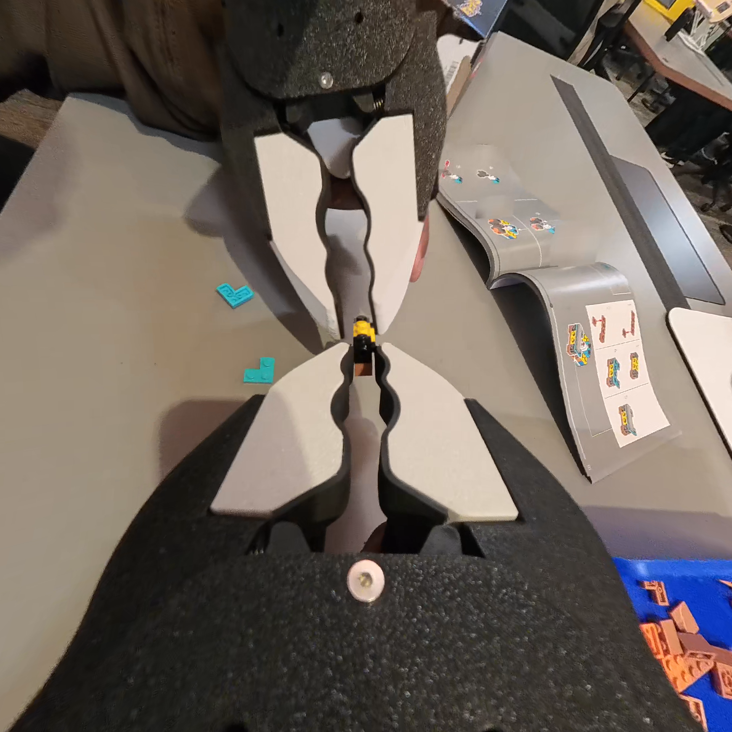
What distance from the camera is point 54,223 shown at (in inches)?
7.06

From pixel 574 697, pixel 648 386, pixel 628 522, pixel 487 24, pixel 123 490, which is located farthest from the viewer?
pixel 487 24

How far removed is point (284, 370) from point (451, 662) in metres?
0.162

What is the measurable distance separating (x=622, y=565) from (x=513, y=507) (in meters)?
0.061

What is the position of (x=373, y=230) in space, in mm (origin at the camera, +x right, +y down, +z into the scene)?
(3, -61, 138)

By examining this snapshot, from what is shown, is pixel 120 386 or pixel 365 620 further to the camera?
pixel 120 386

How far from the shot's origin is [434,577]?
0.051 meters

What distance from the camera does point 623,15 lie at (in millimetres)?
1335

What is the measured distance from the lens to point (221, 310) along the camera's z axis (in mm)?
190

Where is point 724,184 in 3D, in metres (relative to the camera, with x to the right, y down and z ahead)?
(3.376, -1.707, 2.892)

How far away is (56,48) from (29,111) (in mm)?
1512

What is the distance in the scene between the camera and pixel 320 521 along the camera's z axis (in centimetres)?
7.2

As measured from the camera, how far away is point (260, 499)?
0.066 meters

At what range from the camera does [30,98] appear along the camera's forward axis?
111.7 centimetres

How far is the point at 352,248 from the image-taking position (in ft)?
0.790

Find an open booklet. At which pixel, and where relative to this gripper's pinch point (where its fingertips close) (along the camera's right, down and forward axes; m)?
(594, 356), offset (0.181, 0.000, 0.099)

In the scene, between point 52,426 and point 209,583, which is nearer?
point 209,583

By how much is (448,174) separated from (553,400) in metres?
0.241
